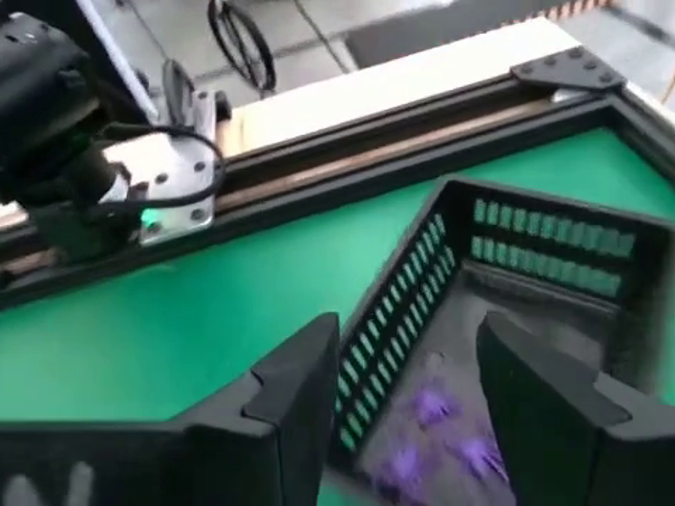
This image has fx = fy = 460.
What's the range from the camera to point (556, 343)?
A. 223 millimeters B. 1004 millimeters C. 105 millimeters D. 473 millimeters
A.
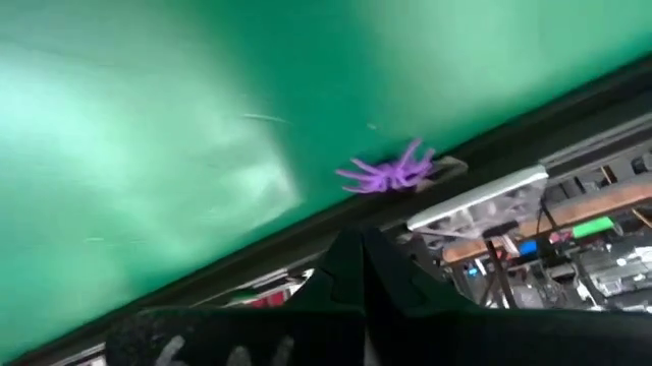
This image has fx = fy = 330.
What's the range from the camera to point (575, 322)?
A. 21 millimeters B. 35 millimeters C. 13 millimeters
B.
